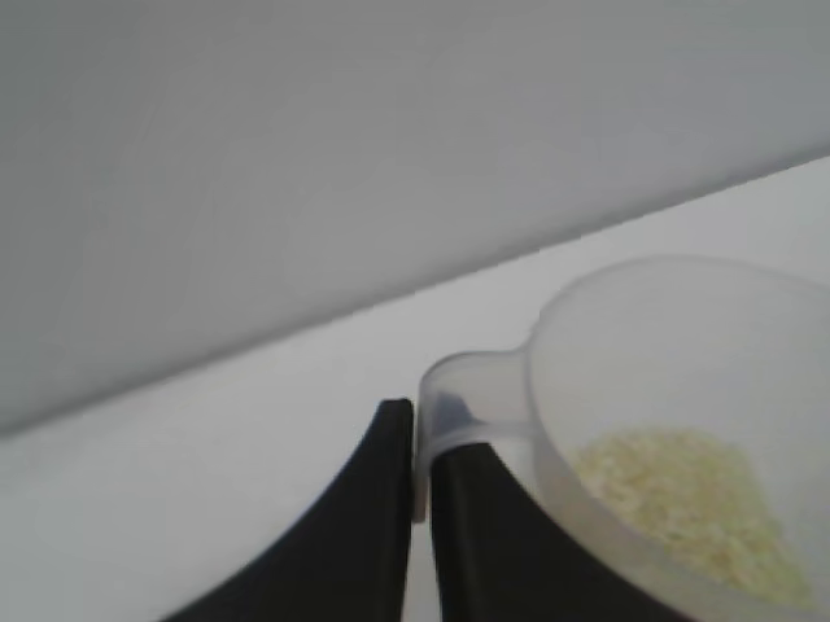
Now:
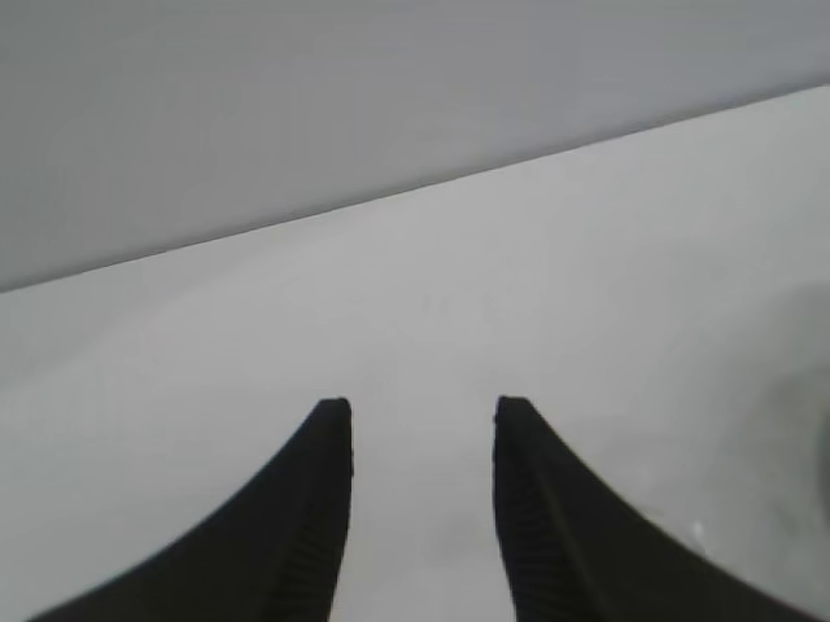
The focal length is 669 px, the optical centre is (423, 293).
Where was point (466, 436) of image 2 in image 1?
out of view
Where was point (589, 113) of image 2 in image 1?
[509, 230]
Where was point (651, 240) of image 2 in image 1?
[618, 390]
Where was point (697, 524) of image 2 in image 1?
out of view
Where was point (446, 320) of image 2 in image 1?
hidden
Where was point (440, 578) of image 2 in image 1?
out of view
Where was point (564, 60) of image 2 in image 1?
[461, 162]
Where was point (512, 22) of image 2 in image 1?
[379, 115]
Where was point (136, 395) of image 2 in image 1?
out of view
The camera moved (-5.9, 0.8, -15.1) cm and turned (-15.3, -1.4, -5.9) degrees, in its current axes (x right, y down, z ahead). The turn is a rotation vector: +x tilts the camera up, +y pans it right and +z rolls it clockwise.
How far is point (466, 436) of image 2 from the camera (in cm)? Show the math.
Same point in image 1: out of view, so can't triangulate
Depth by eye ≈ 35.5 cm
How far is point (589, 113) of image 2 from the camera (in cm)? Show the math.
Same point in image 1: (509, 230)
Lens distortion: small
With the camera's turn undone = (509, 230) rotated by (15.3, 1.4, 5.9) degrees = (548, 51)
Disparity in y = 51 − 113 = -62 px
Pixels from centre = 51 − 293 = -242 px
Depth = (focal length × move down − pixels from centre × move ahead) / disparity = (669 × 0.8 − (-242) × (-15.1)) / (-62) = (535.2 − 3654.2) / (-62) = -3119 / (-62) = 50.3 cm
